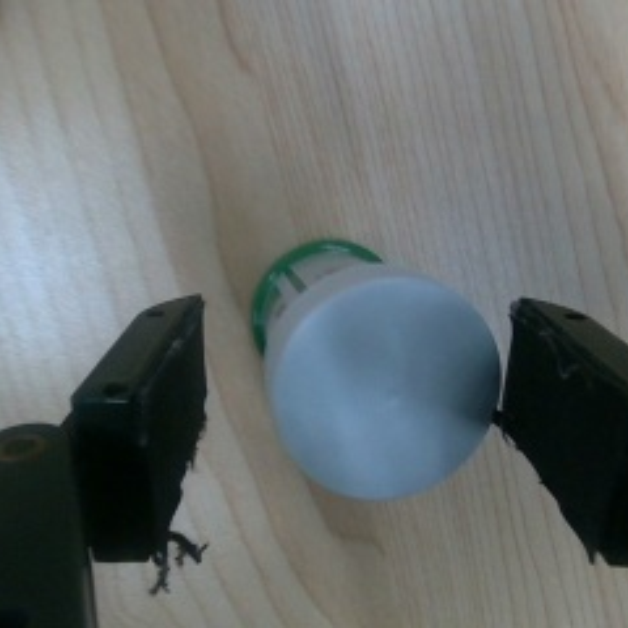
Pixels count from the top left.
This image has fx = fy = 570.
- width across the small bottle at (375, 344) (centimeters): 4
